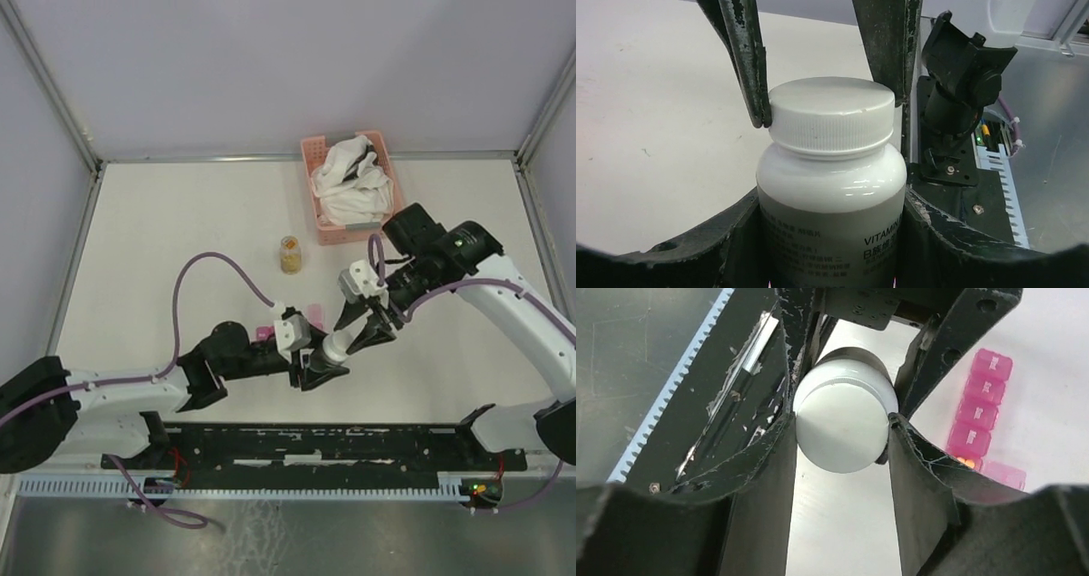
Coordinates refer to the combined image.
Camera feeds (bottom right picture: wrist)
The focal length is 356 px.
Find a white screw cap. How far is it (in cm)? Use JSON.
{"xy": [841, 425], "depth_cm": 14.5}
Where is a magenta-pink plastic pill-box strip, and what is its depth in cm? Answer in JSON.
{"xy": [980, 412], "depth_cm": 36.8}
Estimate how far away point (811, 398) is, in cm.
14.5
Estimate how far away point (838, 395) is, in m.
0.144
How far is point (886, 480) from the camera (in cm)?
8.5
